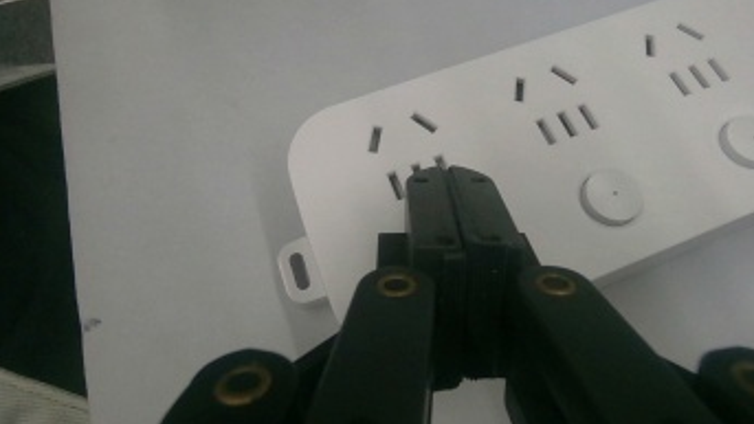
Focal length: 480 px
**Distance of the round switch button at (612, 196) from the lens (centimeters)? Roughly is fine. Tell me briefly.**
I'd say 12 centimetres.

